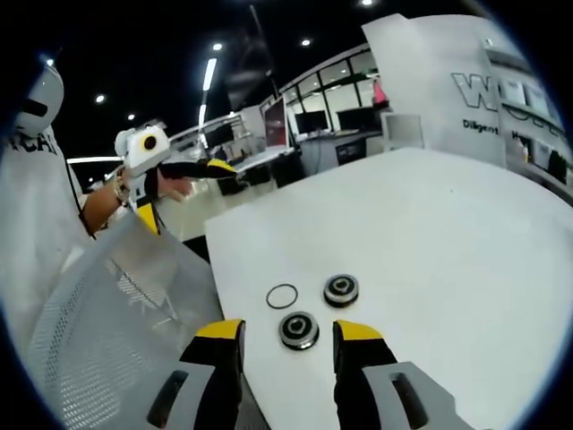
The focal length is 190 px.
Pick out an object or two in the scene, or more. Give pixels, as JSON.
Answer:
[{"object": "loose black rubber ring", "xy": [281, 295]}]

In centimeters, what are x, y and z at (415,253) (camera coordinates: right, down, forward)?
(19.7, 3.7, 24.4)

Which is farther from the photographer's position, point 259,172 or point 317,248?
point 259,172

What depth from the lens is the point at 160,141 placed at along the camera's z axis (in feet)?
0.727

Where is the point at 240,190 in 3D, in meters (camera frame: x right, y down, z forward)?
(-0.978, -0.786, 3.709)

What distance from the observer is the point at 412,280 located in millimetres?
205

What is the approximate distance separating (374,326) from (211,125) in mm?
5677

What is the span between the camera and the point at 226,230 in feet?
1.580

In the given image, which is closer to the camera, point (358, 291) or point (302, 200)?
point (358, 291)

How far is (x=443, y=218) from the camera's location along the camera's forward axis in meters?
0.290

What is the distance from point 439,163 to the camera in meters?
0.572

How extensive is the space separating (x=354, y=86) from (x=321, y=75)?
2.834 feet

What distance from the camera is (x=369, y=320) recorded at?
0.182 m

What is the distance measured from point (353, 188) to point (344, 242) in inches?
10.35

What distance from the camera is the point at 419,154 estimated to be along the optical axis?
741 millimetres

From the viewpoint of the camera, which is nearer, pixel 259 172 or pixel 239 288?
pixel 239 288

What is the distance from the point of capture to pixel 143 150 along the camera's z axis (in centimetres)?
20.0
